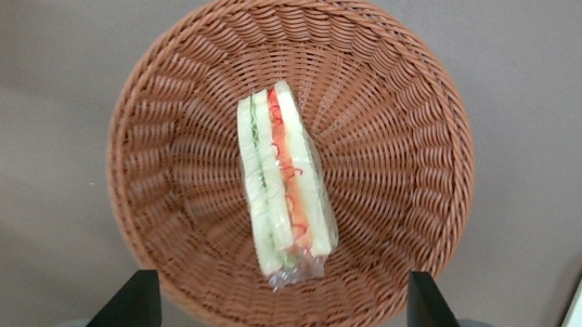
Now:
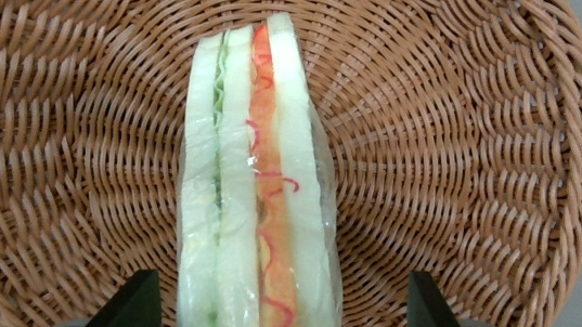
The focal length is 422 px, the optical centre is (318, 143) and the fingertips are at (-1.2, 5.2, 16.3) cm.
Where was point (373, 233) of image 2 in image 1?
[356, 198]
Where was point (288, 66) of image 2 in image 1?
[289, 110]
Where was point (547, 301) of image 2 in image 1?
[456, 218]
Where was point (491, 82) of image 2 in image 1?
[409, 99]
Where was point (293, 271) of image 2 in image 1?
[304, 209]
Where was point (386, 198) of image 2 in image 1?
[360, 176]
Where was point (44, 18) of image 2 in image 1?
[154, 104]
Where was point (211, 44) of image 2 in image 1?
[246, 104]
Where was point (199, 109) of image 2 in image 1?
[246, 141]
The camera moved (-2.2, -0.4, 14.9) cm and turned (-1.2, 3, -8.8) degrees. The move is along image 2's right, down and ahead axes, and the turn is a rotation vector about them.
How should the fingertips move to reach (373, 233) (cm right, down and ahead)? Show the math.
Match in image 1: (356, 198)
Lens distortion: small
Without the rotation = (356, 198) rotated by (1.2, -3, 8.8) degrees = (326, 192)
Parallax in x = 326 - 373 = -47 px
Pixels from centre = 326 - 318 = 8 px
Depth = (focal length × move right - pixels from centre × move ahead) / parallax = (422 × (-2.2) - 8 × 14.9) / (-47) = (-928.4 - 119.2) / (-47) = -1047.6 / (-47) = 22.3 cm
Right of the camera = (x - centre x) × depth / focal length = (373 - 318) × 22.3 / 422 = 2.9 cm
Down from the camera = (y - centre y) × depth / focal length = (233 - 143) × 22.3 / 422 = 4.8 cm
Offset = (right, down, depth) - fingertips = (2.9, 4.8, 22.3) - (-1.2, 5.2, 16.3) = (4.1, -0.4, 6.0) cm
Between the fingers? no
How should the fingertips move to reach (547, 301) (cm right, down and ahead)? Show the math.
Match in image 1: (456, 218)
Lens distortion: small
Without the rotation = (456, 218) rotated by (1.2, -3, 8.8) degrees = (419, 226)
Parallax in x = 419 - 547 = -128 px
Pixels from centre = 419 - 318 = 101 px
Depth = (focal length × move right - pixels from centre × move ahead) / parallax = (422 × (-2.2) - 101 × 14.9) / (-128) = (-928.4 - 1504.9) / (-128) = -2433.3 / (-128) = 19.0 cm
Right of the camera = (x - centre x) × depth / focal length = (547 - 318) × 19.0 / 422 = 10.3 cm
Down from the camera = (y - centre y) × depth / focal length = (301 - 143) × 19.0 / 422 = 7.1 cm
Offset = (right, down, depth) - fingertips = (10.3, 7.1, 19.0) - (-1.2, 5.2, 16.3) = (11.5, 1.9, 2.7) cm
Between the fingers? no
